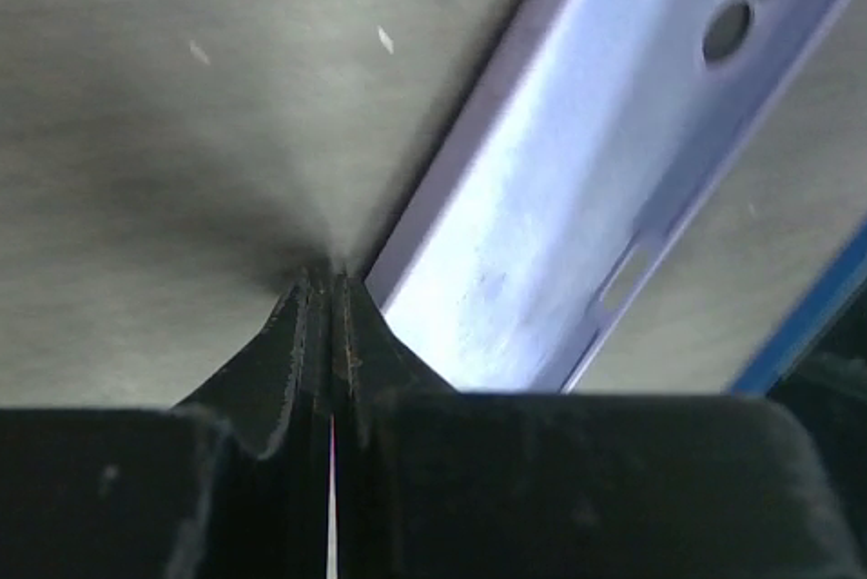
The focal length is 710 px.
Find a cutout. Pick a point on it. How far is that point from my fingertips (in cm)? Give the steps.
Where the fingertips would meet: at (328, 291), depth: about 14.9 cm
Cutout: at (728, 31), depth: about 16.5 cm
Forward = object depth - fingertip depth = 16.5 - 14.9 = 1.6 cm
Right of the fingertips: about 9.3 cm
Down from the fingertips: about -5.8 cm
Straight-line distance = sqrt(forward^2 + right^2 + down^2) = sqrt(1.6^2 + 9.3^2 + (-5.8)^2) = 11.1 cm
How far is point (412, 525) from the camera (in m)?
0.031
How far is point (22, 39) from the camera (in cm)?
10.5
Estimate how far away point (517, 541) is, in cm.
3.0
